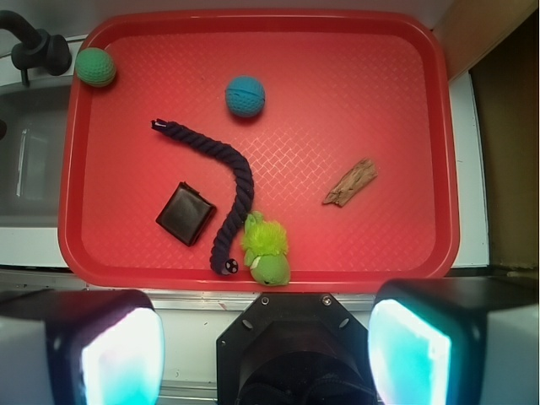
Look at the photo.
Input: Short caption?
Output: Assorted small objects seen from above
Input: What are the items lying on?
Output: A red plastic tray
Input: Using depth, how far is the blue ball seen at column 245, row 96 from the green ball seen at column 96, row 66? Don't use digits.
Output: one hundred sixty-one millimetres
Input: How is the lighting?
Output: The scene is fairly evenly lit, with bright cyan-white glows at the bottom corners.
Input: Estimate depth: the blue ball seen at column 245, row 96. Don't use digits.
Output: two hundred seventy-five millimetres
